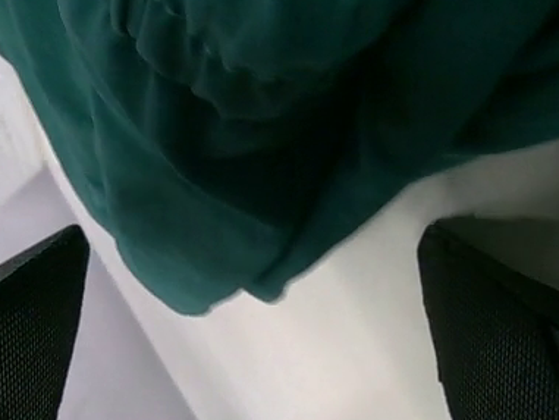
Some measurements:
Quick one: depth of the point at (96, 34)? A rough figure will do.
~10 cm
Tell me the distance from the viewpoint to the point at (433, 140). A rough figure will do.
~10 cm
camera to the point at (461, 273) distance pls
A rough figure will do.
~12 cm
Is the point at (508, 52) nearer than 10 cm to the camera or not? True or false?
true
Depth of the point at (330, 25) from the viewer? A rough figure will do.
~8 cm
